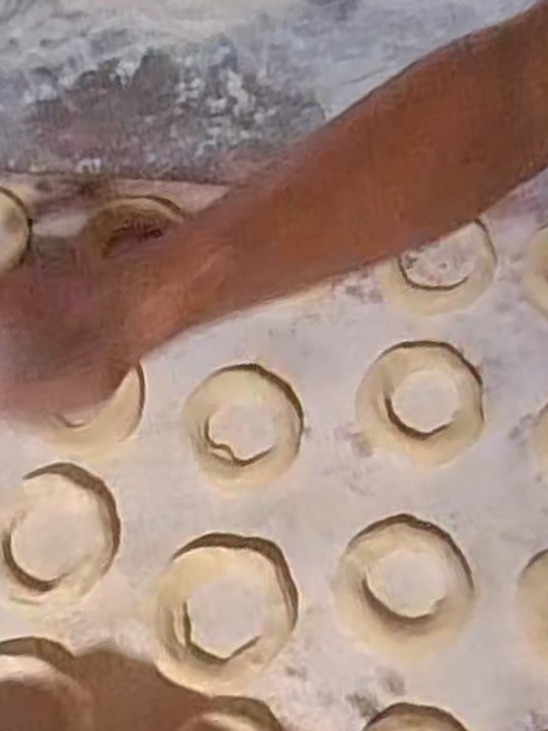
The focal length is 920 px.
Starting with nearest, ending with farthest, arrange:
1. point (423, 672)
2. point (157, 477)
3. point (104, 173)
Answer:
point (423, 672), point (157, 477), point (104, 173)

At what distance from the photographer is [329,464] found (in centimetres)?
45.6

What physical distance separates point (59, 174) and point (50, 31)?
12.3 centimetres

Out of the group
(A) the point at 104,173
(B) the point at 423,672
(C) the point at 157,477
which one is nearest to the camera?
(B) the point at 423,672

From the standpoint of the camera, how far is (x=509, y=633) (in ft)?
1.370

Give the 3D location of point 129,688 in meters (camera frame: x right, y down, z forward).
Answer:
(-0.064, 0.144, 0.411)

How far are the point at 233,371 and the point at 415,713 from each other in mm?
184

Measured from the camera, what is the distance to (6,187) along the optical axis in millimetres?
535

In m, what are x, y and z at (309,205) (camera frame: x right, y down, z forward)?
(0.015, -0.065, 0.376)

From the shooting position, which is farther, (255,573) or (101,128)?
(101,128)

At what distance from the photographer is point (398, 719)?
39.7 centimetres

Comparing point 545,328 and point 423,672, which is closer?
point 423,672

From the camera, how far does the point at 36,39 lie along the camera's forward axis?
1.962ft

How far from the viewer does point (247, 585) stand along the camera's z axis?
1.399 feet

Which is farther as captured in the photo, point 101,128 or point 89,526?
point 101,128

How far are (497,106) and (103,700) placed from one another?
0.304 meters

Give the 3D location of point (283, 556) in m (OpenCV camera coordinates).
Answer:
(0.004, 0.089, 0.432)

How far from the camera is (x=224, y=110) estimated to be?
565 mm

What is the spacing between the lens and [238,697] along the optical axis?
1.331 feet

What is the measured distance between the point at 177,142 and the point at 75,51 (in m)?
0.103

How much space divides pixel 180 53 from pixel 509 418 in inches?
12.34

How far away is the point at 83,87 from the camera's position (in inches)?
22.82

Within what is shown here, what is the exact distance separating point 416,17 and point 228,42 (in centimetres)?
12.3
